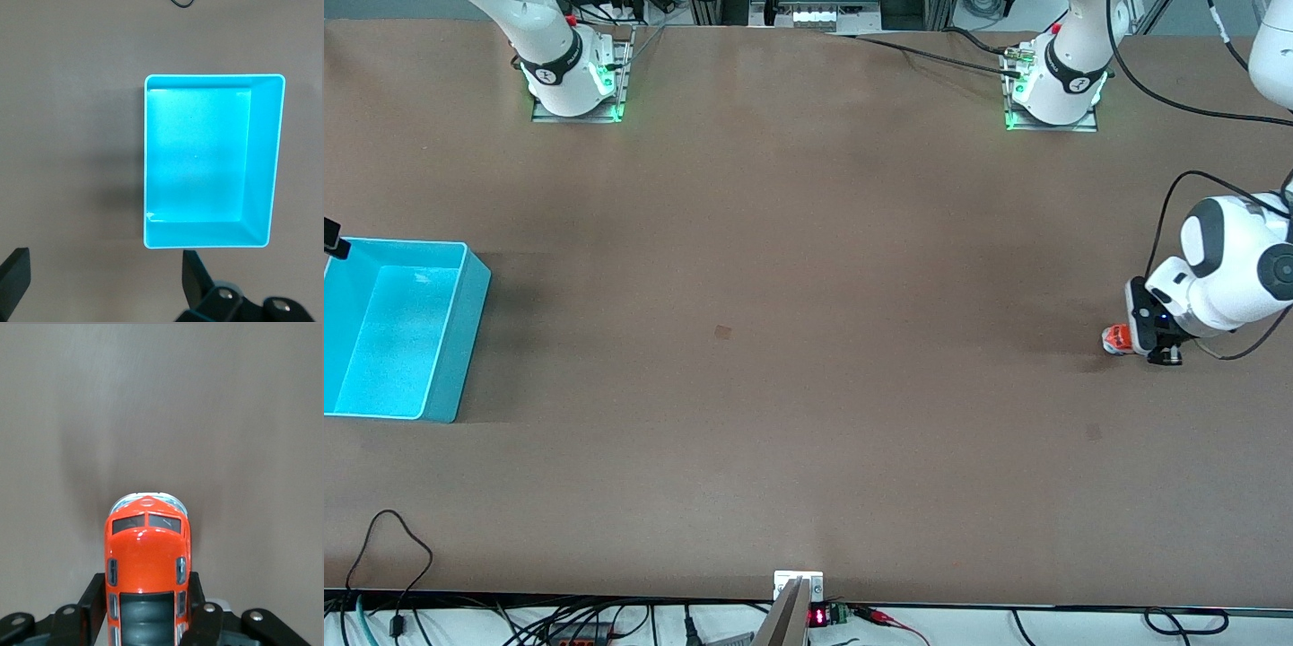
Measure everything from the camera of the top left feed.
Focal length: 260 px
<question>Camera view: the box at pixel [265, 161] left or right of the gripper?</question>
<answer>My answer: right.</answer>
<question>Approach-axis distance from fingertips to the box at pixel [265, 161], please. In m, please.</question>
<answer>Still 0.332 meters.</answer>
